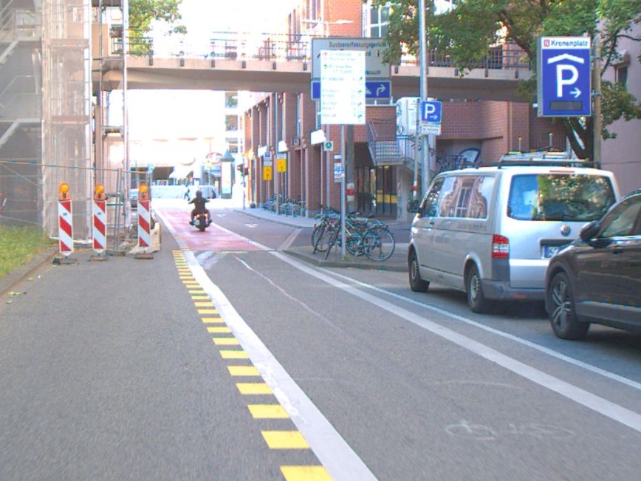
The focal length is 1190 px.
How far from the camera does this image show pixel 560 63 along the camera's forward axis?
24116 millimetres

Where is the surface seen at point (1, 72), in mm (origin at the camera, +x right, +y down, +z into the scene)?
(-9705, -4855, 35532)

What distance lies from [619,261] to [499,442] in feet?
16.5

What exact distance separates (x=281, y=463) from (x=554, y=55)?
18.4 metres

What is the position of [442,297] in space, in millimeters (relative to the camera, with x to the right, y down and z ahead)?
(1809, 803, 18094)

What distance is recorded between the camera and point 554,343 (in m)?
12.8

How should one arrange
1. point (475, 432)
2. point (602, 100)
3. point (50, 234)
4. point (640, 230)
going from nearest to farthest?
point (475, 432), point (640, 230), point (602, 100), point (50, 234)

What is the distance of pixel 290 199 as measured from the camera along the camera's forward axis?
7145 centimetres

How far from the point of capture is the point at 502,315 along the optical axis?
15.6m

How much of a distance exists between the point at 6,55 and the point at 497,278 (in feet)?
60.5

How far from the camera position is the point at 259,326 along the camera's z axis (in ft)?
45.0

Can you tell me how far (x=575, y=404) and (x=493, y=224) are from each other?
6.62 meters

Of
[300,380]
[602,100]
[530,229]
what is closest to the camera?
[300,380]

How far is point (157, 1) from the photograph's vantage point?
56.6m

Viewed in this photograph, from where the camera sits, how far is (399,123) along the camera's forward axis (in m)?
54.2

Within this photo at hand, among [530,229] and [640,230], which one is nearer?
[640,230]

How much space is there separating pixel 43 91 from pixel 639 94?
619 inches

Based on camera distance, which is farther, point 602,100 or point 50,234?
point 50,234

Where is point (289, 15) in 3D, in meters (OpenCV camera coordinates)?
(-1.77, -12.59, 69.68)

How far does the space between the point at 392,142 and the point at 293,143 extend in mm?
14355

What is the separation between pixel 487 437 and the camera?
7791 mm

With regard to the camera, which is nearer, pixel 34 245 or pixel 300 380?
pixel 300 380

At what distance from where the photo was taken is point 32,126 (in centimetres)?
3628
